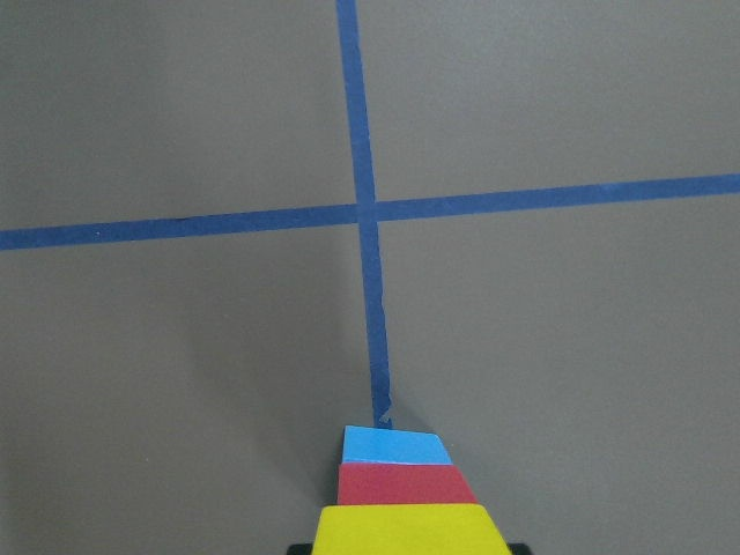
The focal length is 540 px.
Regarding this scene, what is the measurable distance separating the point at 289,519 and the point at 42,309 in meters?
0.17

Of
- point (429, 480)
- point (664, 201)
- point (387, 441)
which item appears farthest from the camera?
point (664, 201)

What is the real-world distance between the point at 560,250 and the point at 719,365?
0.10m

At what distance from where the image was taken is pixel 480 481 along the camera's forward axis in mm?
279

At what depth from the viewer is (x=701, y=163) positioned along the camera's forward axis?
0.28 metres

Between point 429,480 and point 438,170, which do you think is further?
point 438,170

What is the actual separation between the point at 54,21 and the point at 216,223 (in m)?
0.13

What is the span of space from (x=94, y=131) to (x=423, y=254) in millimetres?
180

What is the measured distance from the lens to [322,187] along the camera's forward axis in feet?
0.90

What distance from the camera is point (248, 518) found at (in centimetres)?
27.7

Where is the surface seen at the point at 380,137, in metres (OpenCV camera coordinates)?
(0.006, -0.073, 0.276)

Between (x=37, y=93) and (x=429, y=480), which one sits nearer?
(x=429, y=480)

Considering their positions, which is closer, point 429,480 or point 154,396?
point 429,480

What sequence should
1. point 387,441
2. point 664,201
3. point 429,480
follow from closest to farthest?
point 429,480 < point 387,441 < point 664,201

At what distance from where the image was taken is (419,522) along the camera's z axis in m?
0.16

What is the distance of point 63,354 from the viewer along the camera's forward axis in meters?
0.27

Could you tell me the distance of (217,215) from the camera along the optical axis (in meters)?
0.28

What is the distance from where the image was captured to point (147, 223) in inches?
10.79

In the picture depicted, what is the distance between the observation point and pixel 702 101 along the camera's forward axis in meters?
0.28

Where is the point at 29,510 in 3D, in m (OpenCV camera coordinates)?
(-0.176, 0.119, 0.275)

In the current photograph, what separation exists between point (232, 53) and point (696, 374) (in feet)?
0.96

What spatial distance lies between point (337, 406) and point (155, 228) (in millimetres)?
130

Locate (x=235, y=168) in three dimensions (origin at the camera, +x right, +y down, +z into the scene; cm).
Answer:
(-6.9, -5.7, 27.5)
